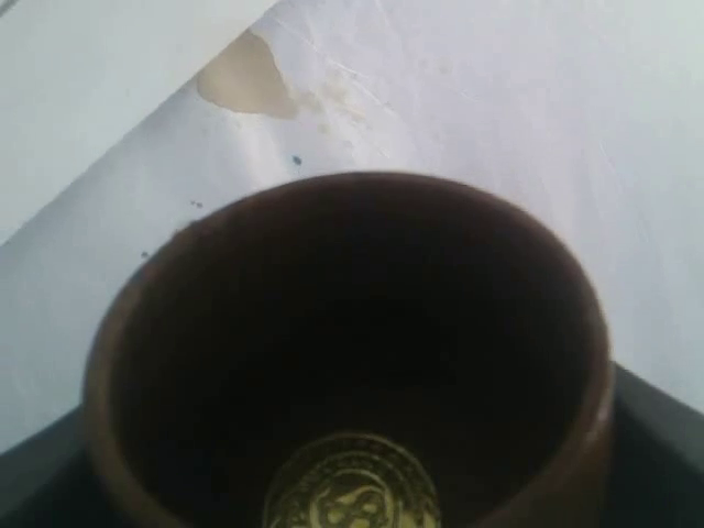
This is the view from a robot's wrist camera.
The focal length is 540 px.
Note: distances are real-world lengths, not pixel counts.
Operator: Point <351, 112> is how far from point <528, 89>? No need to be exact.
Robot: 21 centimetres
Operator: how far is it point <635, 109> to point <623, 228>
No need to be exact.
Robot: 13 centimetres
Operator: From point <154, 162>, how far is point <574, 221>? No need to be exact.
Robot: 45 centimetres
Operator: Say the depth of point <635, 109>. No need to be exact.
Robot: 60 centimetres
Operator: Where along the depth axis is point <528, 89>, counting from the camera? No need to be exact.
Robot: 63 centimetres
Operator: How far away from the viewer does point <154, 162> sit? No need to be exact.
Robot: 56 centimetres
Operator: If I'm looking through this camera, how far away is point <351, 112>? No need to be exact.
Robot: 62 centimetres
